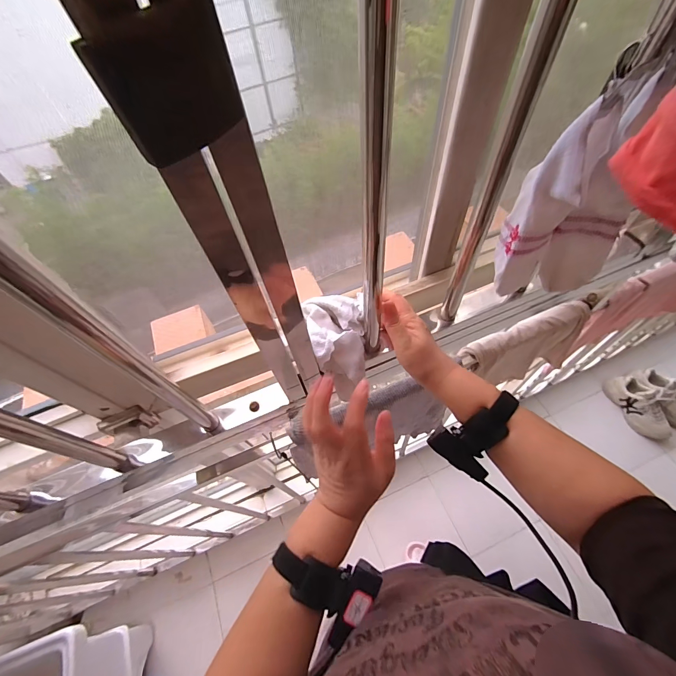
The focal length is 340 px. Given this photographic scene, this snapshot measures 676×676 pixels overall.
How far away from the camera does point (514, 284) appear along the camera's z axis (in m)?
0.440

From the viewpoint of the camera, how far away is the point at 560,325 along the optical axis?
0.695 meters

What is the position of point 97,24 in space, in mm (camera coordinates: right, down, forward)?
(-82, -107, 114)

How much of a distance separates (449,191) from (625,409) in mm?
1518

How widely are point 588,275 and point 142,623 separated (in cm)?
162.2

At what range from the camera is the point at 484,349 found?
0.672 m

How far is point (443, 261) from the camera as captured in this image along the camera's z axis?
0.504m

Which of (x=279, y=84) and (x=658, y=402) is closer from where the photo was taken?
(x=279, y=84)

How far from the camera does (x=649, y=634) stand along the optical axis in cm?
22.6

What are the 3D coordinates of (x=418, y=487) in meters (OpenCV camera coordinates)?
(0.329, 0.614, 1.380)

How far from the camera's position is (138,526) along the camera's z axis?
3.276ft

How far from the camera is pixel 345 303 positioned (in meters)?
0.430

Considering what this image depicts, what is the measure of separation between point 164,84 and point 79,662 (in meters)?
1.232

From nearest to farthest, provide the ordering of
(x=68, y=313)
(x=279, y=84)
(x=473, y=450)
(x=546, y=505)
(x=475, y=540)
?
(x=68, y=313), (x=279, y=84), (x=546, y=505), (x=473, y=450), (x=475, y=540)

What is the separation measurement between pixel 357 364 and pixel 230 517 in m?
1.061

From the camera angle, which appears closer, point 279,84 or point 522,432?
point 279,84

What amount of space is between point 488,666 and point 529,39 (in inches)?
15.83

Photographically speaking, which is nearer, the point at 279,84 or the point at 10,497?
the point at 279,84

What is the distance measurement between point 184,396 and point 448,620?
32.7 centimetres

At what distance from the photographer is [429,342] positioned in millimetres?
390

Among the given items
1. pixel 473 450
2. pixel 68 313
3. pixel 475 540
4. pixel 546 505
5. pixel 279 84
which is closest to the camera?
pixel 68 313

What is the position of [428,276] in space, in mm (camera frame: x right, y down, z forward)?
(143, -97, 532)

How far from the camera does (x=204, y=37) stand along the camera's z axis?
0.137 meters
